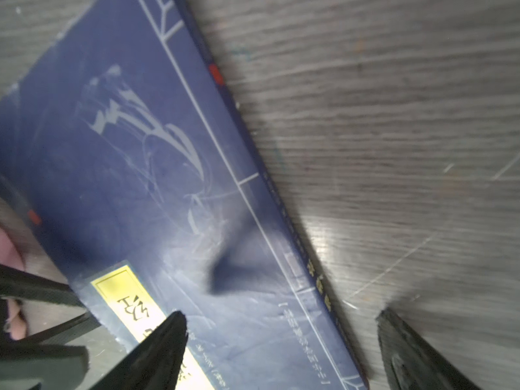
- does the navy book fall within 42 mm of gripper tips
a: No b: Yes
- a
